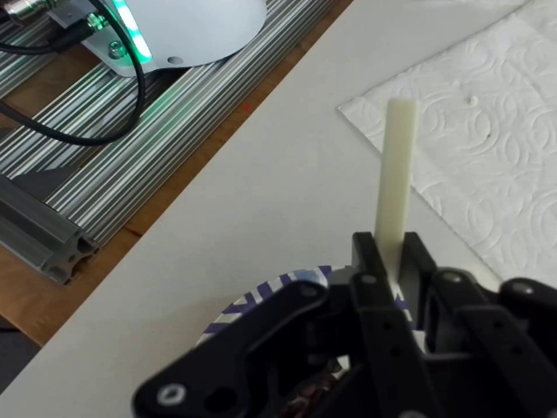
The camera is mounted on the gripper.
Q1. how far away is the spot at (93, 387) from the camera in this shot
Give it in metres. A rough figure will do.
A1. 0.22 m

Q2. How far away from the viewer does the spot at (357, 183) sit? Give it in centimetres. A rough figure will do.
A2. 27 cm

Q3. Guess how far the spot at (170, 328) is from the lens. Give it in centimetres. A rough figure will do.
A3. 23 cm

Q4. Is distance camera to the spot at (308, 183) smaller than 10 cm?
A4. no

